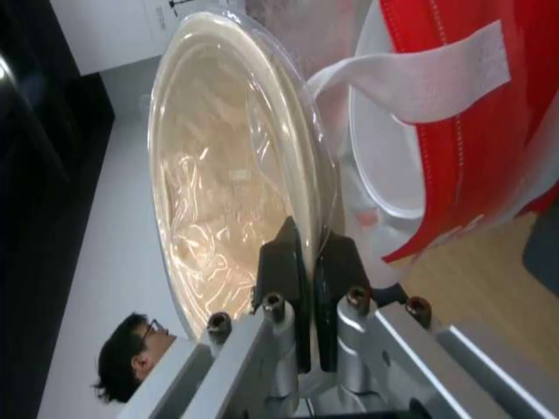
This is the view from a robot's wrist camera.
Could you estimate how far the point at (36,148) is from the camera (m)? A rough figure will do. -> 3.2 meters.
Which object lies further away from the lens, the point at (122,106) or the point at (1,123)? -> The point at (122,106).
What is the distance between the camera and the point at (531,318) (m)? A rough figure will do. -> 0.4 meters.
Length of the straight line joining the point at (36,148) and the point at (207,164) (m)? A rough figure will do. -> 4.1 meters.
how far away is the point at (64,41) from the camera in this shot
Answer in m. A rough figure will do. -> 3.7 meters.
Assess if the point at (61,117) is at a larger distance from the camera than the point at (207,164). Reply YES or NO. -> YES.
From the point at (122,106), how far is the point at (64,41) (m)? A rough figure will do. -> 0.9 meters.
